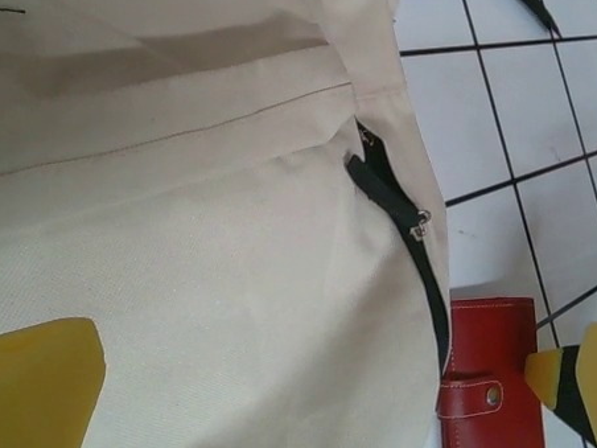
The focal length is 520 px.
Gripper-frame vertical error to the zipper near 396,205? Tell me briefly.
It's 2.4 inches down.
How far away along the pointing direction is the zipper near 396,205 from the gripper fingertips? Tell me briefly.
5.7 inches along the approach axis.
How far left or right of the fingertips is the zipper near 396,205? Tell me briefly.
1.1 inches to the right, more or less.
